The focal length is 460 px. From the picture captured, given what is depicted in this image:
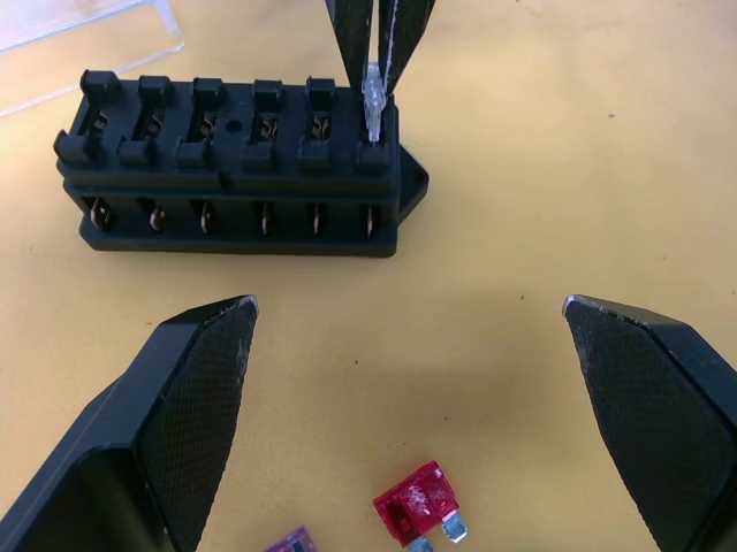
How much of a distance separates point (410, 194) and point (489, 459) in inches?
2.98

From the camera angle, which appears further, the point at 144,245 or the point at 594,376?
the point at 144,245

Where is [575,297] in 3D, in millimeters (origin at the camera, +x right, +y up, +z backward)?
(45, -6, -99)

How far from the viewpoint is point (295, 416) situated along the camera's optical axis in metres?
0.112

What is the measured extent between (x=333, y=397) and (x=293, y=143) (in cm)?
6.6

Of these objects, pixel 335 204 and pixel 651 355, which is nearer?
pixel 651 355

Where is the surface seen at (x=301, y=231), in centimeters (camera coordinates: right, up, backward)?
(-1.9, 1.1, -12.9)

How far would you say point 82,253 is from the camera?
13.0 cm

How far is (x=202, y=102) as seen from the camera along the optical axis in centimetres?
12.2

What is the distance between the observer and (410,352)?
4.72 inches

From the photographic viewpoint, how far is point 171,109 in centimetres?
12.1

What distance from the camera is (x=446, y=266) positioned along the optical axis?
13.2 centimetres

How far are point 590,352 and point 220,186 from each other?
9.4 centimetres

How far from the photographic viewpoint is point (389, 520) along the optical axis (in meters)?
0.100

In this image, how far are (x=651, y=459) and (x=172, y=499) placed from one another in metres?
0.074

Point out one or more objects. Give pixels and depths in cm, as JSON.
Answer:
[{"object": "red fuse", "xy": [419, 504], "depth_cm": 10.2}, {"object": "black fuse box", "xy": [230, 174], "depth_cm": 11.3}]

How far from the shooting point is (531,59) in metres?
0.176
